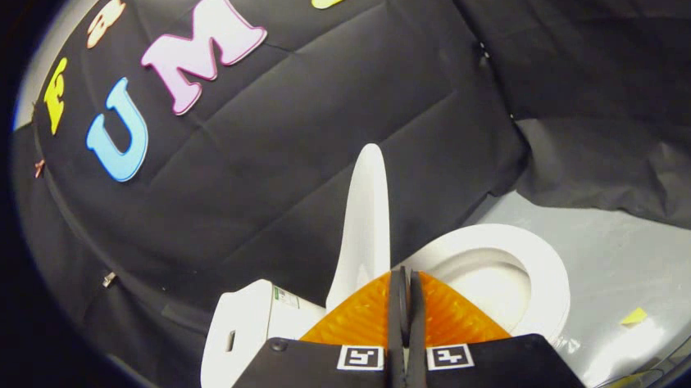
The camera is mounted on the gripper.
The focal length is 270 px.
Please report how much more distance separates the camera from the surface at [547, 44] than from the surface at [621, 80].
a. 23.2 cm
b. 12.2 cm
Answer: b
What is the distance between the camera and the black cloth wall located at [334, 134]?
a. 18.3 cm
b. 28.2 cm
c. 66.9 cm
d. 43.4 cm
Answer: c
The surface at [476, 205] vs the surface at [262, 51]: is the first one farther from the camera?
a. No
b. Yes
Answer: b
Find out if the surface at [412, 230] is farther than 53 cm from the camera
a. No
b. Yes
Answer: b
How far away does the surface at [593, 169] sit from the point where this was shot?
a. 19.2 cm
b. 58.3 cm
c. 33.4 cm
Answer: b
Under 80 cm from the camera, the surface at [250, 164]?
a. Yes
b. No
Answer: a
Tell me the distance between the black cloth wall located at [334, 134] and the surface at [412, 230].
a. 21.6 cm
b. 11.5 cm
c. 6.2 cm
d. 40.6 cm
Answer: d
